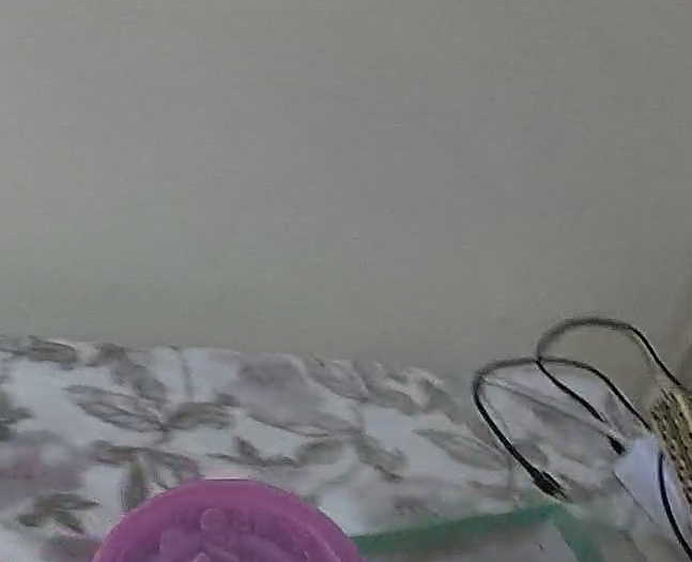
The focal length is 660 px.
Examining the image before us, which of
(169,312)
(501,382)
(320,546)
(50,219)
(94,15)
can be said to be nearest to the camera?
(320,546)

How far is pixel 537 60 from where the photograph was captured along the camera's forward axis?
1.396 feet

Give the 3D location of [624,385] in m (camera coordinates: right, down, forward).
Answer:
(0.271, 0.087, 0.591)

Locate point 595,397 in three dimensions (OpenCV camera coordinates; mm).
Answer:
(202, 84, 496)

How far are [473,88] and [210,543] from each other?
1.256 ft

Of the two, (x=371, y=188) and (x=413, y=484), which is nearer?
(x=413, y=484)

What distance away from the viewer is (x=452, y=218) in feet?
1.534

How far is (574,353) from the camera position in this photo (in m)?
0.557

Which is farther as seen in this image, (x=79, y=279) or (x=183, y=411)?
(x=79, y=279)

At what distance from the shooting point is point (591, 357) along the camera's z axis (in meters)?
0.564

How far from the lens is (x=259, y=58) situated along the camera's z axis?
1.248ft

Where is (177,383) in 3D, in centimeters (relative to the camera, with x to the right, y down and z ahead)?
(-9.9, 6.0, 37.5)

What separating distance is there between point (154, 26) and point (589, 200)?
33.4cm

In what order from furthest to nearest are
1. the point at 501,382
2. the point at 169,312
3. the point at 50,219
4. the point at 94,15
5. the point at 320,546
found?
the point at 501,382 > the point at 169,312 > the point at 50,219 > the point at 94,15 > the point at 320,546

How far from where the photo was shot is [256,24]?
1.218 ft

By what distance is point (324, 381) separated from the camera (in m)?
0.418

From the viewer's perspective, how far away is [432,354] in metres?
0.516

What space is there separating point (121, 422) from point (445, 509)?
184 millimetres

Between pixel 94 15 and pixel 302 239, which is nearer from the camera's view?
pixel 94 15

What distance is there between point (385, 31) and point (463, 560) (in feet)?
1.012

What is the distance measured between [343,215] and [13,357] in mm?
231

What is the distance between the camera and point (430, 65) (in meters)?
0.411

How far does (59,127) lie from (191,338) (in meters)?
0.174
